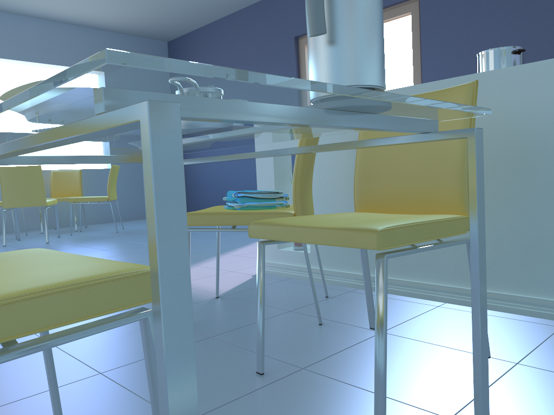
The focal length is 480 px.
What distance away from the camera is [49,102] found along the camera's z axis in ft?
1.73

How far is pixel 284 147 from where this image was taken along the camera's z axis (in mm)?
2279

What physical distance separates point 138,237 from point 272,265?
7.79 ft

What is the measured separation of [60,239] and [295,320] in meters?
3.61

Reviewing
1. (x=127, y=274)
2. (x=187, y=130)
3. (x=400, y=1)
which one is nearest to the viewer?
(x=127, y=274)

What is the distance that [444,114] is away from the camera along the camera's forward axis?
0.82 m

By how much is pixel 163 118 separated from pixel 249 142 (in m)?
0.86

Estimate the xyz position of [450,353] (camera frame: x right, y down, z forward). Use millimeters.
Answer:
(457, 384, 1263)

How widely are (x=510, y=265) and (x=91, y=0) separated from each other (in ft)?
17.0

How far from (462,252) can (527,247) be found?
214mm

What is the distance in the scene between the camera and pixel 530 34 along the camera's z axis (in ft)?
11.4

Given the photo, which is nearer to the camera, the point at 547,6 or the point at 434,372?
the point at 434,372

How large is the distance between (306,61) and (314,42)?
15.0 feet

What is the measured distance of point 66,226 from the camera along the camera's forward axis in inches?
233

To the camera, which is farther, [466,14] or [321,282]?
[466,14]

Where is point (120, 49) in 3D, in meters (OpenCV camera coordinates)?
(-2.08, -2.10, 6.38)

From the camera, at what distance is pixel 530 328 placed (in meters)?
1.42

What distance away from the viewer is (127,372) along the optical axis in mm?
1241

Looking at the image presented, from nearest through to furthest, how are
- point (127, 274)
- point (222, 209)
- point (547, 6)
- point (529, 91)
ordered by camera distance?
point (127, 274), point (529, 91), point (222, 209), point (547, 6)

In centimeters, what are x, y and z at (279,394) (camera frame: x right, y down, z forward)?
(1, 42, 107)

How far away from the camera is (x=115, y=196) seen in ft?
16.7

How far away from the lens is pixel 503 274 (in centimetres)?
160
